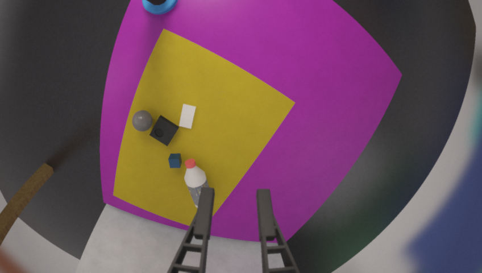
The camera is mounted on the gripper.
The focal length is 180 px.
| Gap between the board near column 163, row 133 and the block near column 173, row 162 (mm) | 33 |
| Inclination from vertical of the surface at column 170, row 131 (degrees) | 90 |
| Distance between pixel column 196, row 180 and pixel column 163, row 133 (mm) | 158 |
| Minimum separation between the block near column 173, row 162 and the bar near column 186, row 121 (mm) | 88 |
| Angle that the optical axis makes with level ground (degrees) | 63 |
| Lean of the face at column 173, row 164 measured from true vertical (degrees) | 90 |
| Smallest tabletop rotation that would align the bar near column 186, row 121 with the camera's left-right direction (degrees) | 72 |
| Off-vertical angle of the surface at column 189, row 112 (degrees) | 90 |
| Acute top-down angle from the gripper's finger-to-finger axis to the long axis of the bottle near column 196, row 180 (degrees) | 81 |
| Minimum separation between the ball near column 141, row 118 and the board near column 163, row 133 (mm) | 8 |
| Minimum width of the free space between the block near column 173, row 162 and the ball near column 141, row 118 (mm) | 102 |
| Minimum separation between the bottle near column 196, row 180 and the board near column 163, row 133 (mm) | 67 |
